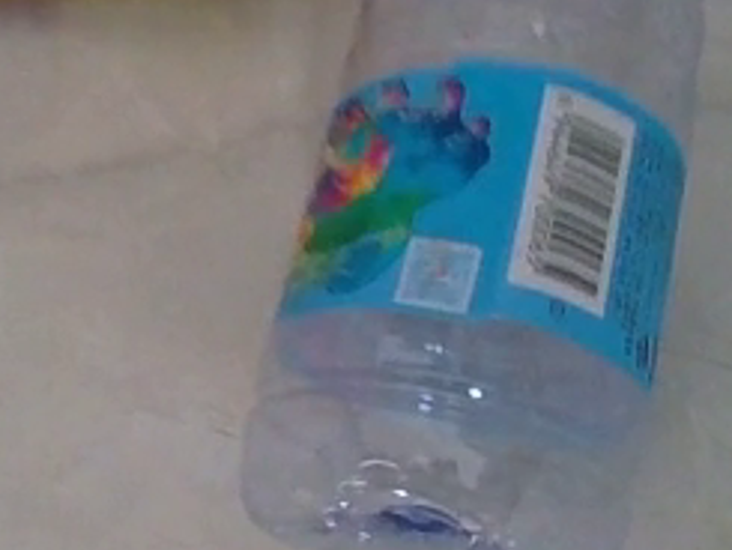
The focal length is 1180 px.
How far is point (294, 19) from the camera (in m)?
0.300
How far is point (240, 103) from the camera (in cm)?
29.5
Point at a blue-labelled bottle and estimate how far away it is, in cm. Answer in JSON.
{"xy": [464, 345], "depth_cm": 18.9}
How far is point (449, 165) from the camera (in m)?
0.198
